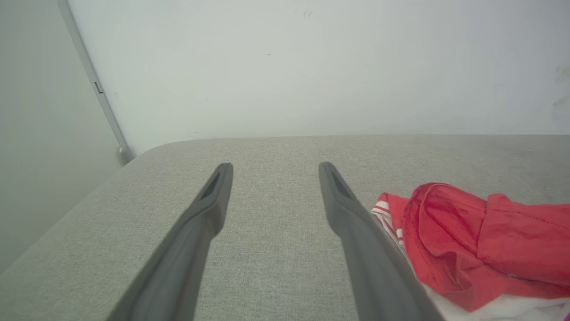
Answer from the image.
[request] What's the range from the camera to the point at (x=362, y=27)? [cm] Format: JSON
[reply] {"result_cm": 54.9}
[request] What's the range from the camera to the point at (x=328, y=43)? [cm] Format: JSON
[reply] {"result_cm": 57.4}
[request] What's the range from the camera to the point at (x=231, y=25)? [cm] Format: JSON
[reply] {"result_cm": 57.3}
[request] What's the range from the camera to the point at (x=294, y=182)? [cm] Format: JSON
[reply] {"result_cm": 33.1}
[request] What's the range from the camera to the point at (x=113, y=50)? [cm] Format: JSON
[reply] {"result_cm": 62.5}
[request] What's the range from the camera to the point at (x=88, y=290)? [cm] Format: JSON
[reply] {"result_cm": 20.6}
